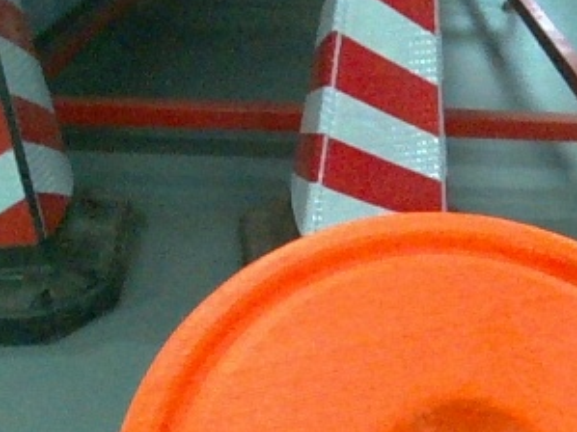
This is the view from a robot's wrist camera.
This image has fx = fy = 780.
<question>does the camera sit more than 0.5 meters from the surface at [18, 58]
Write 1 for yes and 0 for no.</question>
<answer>1</answer>
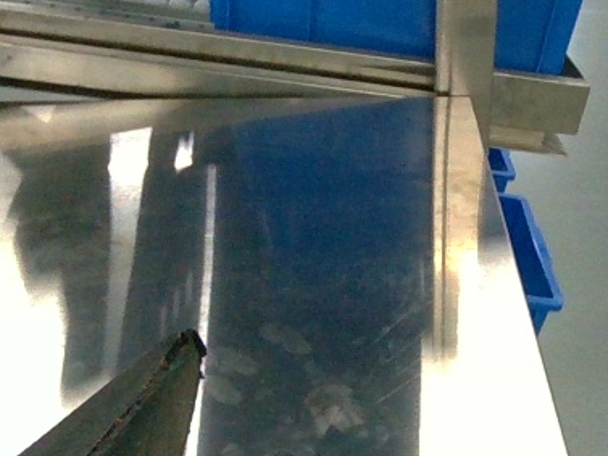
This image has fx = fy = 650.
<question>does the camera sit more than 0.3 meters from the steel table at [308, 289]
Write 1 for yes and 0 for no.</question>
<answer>1</answer>
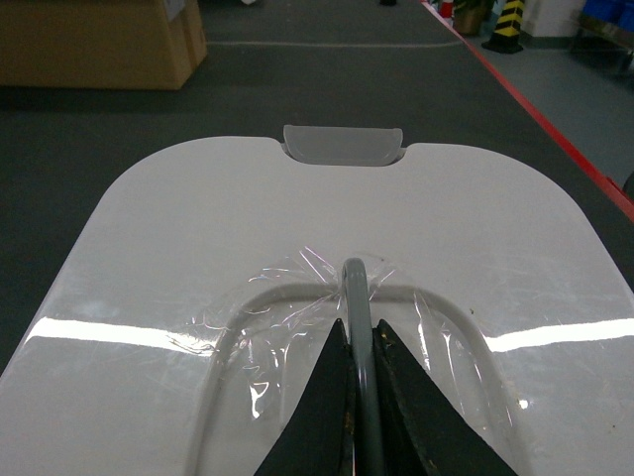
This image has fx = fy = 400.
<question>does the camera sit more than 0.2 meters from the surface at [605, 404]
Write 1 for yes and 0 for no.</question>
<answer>0</answer>
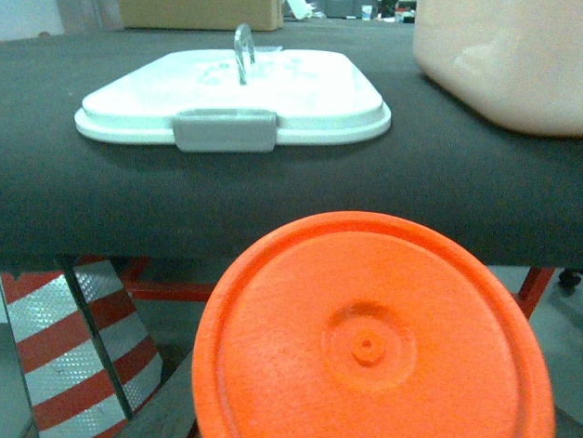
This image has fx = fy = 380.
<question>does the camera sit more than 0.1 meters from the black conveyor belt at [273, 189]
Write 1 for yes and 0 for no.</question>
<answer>1</answer>
